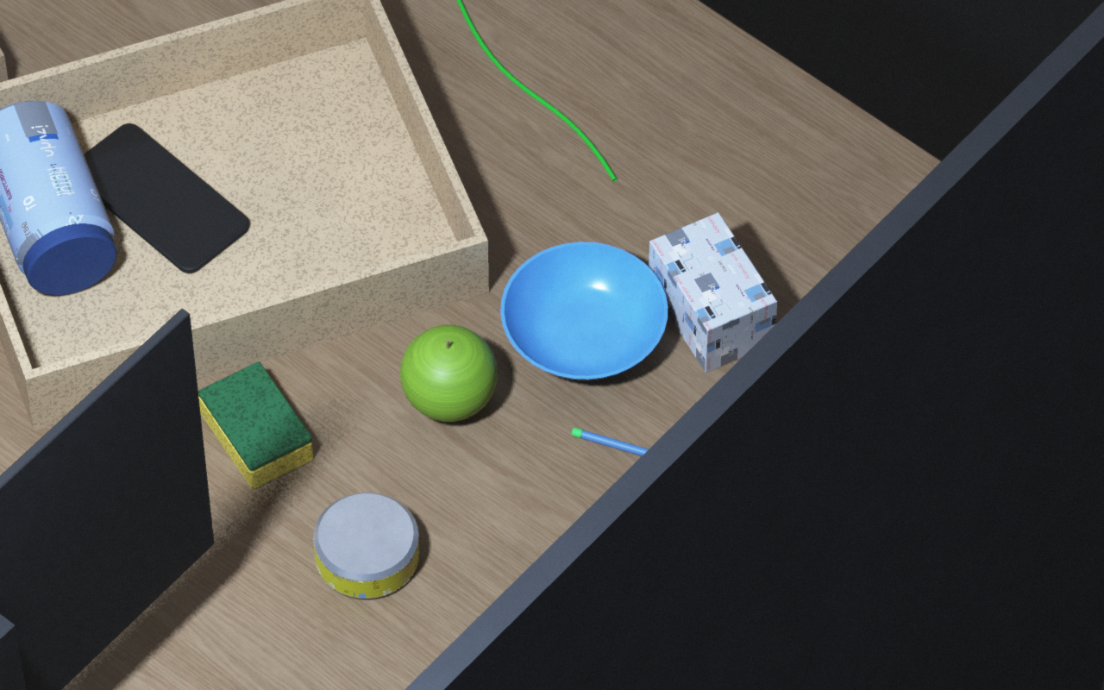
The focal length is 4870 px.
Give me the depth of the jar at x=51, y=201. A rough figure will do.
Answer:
Around 13 ft
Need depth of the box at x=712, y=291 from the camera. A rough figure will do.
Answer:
Around 13 ft
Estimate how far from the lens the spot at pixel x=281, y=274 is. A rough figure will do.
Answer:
Around 13 ft
